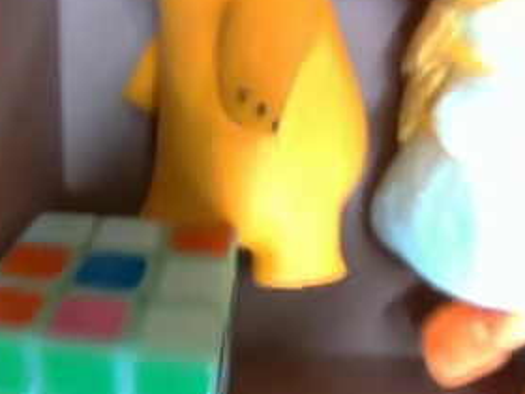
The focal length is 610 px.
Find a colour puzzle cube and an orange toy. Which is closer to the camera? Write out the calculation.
Colour puzzle cube: at (85, 342), depth ≈ 12.1 cm
Orange toy: at (242, 81), depth ≈ 14.3 cm
Comparison: 12.1 < 14.3
Answer: colour puzzle cube
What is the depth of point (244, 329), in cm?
23.4
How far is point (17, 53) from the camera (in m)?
0.154
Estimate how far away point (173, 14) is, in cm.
15.2
